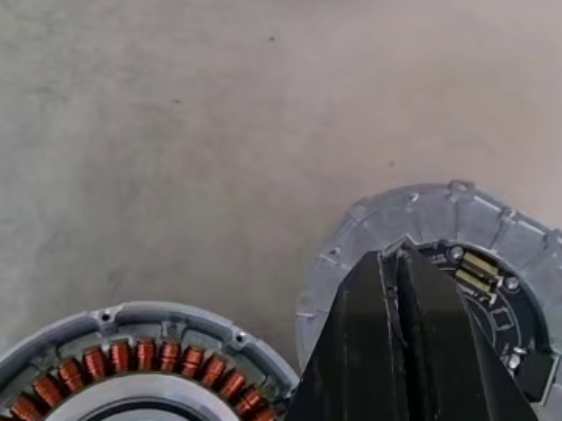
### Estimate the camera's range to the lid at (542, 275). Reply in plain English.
The lid at (542, 275) has a depth from the camera of 7.1 inches.

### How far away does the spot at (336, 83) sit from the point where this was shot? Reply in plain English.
The distance from the camera to the spot at (336, 83) is 9.0 inches.

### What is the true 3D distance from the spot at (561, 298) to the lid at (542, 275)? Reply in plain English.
The 3D distance between the spot at (561, 298) and the lid at (542, 275) comes to 0.3 inches.

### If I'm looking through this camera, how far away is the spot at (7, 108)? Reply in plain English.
The image puts the spot at (7, 108) at a depth of 7.6 inches.

